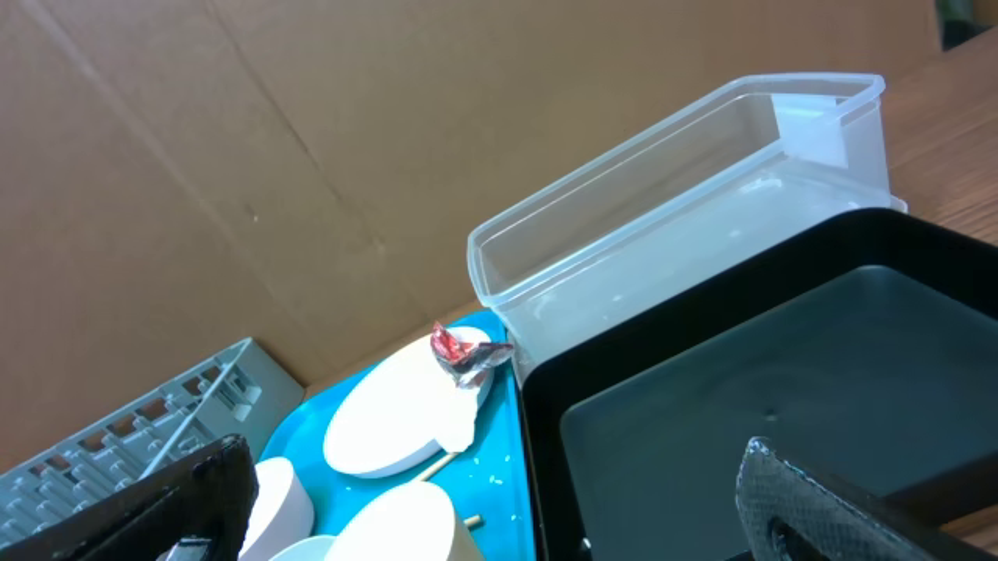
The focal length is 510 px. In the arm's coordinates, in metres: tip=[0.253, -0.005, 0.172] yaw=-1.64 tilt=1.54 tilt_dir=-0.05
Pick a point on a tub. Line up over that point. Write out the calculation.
Tub: at (685, 218)
Spot straight below the gripper: below the image
Offset right in the image ≈ 0.090 m
Offset up in the image ≈ 0.265 m
Image right, in the arm's axes = (cos(yaw), sin(yaw)) = (cos(-1.64), sin(-1.64)) = (-0.069, -0.998)
Image up, in the arm's axes = (-sin(yaw), cos(yaw)) = (0.998, -0.069)
Move = offset right * image right + offset up * image up = 0.090 * (-0.069, -0.998) + 0.265 * (0.998, -0.069) = (0.258, -0.108) m
Goal = tip + move = (0.253, -0.005) + (0.258, -0.108) = (0.511, -0.113) m
Length of the move = sqrt(0.258^2 + (-0.108)^2) = 0.280 m
Already lined up (within 0.02 m)? 0.280 >= 0.02, so no
